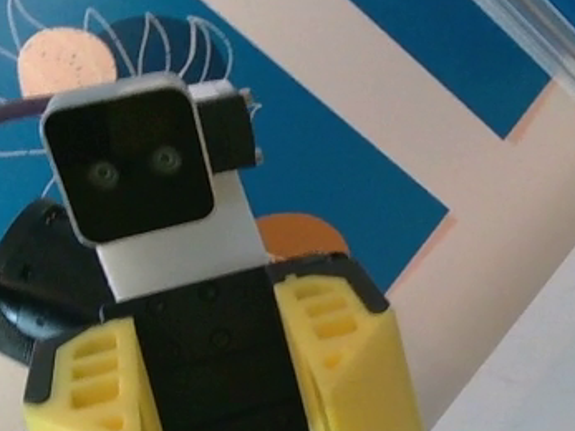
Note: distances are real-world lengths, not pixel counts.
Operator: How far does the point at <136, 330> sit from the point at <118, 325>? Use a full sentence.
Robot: The real-world distance between the point at <118, 325> and the point at <136, 330> is approximately 15 mm.
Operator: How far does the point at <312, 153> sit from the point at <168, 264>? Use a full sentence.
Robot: The real-world distance between the point at <168, 264> and the point at <312, 153> is approximately 573 mm.
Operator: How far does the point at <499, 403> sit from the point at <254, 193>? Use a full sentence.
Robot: The real-world distance between the point at <254, 193> and the point at <499, 403> is approximately 363 mm.
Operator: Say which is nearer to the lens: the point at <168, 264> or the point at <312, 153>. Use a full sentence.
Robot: Of the point at <168, 264> and the point at <312, 153>, the lower depth value goes to the point at <168, 264>.
